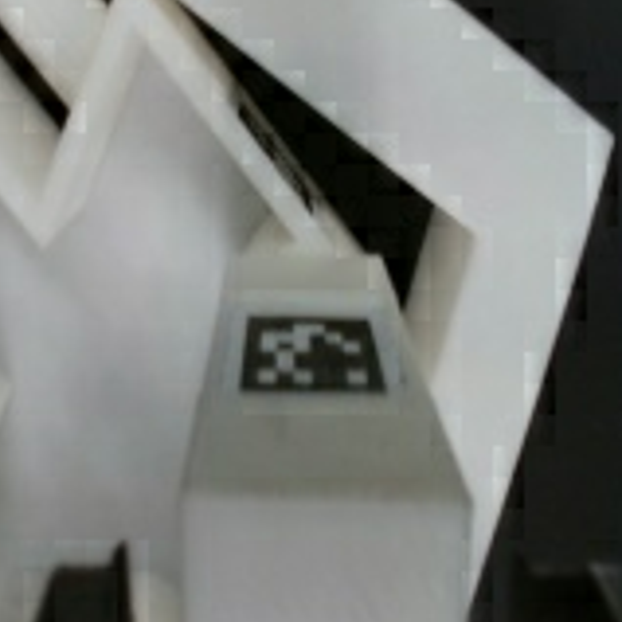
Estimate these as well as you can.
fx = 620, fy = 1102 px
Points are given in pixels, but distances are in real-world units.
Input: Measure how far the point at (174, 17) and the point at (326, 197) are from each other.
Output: 4.6 cm
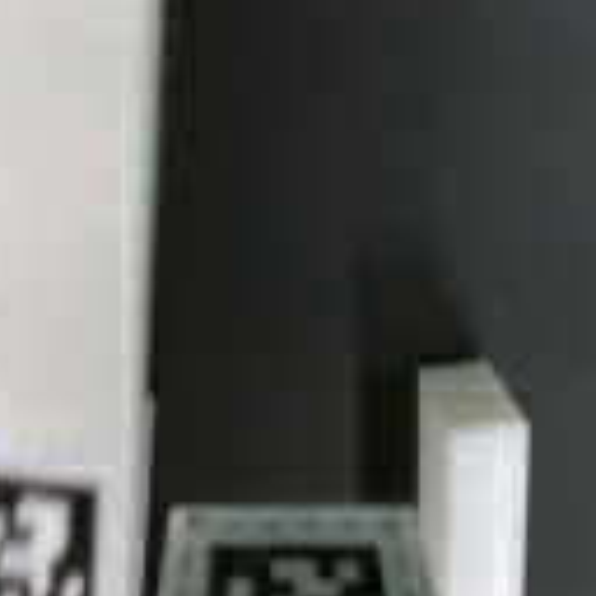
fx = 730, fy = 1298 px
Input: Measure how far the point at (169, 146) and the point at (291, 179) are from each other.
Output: 3.5 cm
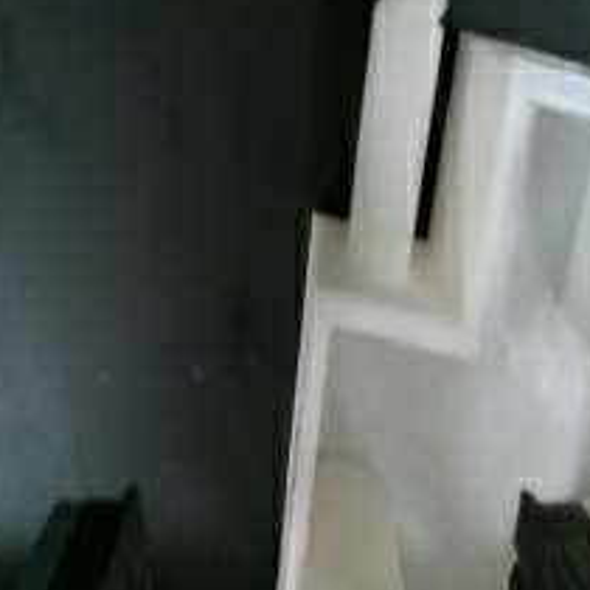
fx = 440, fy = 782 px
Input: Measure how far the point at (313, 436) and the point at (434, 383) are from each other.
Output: 4.5 cm
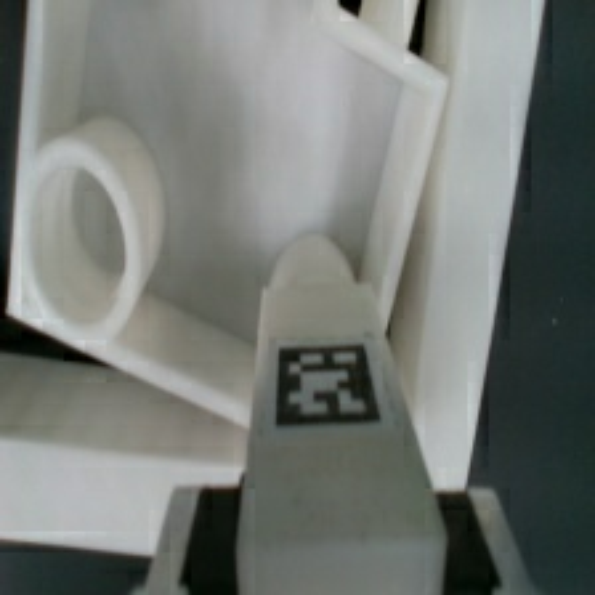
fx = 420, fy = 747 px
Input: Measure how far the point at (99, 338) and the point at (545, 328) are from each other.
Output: 15.3 cm
